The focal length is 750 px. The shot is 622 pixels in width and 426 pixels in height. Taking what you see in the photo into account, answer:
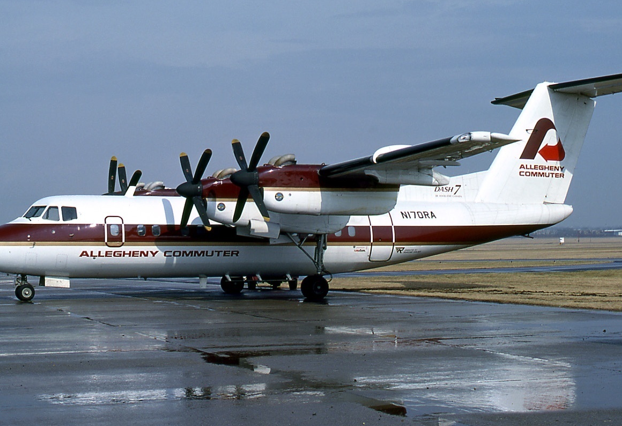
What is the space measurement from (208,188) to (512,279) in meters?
14.8

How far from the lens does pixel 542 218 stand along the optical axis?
26.6 metres

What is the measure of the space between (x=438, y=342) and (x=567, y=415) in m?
5.52

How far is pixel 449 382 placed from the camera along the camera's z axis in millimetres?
9397

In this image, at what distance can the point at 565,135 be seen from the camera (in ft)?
86.0

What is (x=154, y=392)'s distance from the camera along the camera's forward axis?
886cm

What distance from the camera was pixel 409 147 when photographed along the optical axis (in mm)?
20652

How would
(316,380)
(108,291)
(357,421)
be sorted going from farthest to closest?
(108,291), (316,380), (357,421)

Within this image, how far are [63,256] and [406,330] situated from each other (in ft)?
40.5

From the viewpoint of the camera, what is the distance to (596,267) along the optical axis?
40.9 meters

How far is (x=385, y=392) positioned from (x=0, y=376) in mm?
5086

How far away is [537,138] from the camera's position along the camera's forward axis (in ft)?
85.7

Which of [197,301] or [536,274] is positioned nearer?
[197,301]

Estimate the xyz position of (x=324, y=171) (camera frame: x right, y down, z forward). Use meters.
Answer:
(0.40, -1.23, 22.22)

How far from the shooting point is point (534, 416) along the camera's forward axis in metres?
7.62

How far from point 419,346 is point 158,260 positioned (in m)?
13.1

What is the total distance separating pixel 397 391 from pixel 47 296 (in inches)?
789

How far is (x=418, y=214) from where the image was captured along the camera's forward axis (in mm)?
26745

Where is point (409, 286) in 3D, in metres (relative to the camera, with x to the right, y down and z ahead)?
(3.75, 2.82, 28.83)

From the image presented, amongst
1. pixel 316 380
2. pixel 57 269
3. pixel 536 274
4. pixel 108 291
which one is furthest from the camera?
pixel 536 274

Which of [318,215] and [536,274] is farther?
[536,274]

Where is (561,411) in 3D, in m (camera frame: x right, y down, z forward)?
(2.58, 2.05, 7.81)

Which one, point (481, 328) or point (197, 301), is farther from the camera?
point (197, 301)
